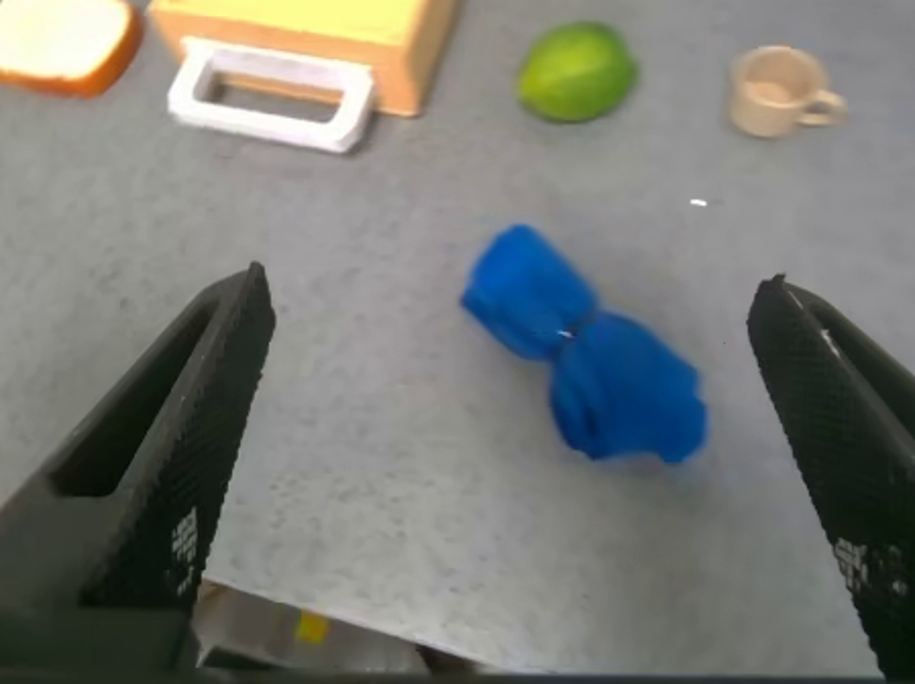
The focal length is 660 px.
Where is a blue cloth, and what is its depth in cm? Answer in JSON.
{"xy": [624, 402], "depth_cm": 38.2}
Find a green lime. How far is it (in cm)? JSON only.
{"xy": [579, 70], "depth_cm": 45.2}
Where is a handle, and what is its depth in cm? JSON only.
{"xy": [212, 55], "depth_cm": 49.4}
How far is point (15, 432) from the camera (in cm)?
44.7
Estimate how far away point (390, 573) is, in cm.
39.6
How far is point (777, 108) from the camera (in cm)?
44.7
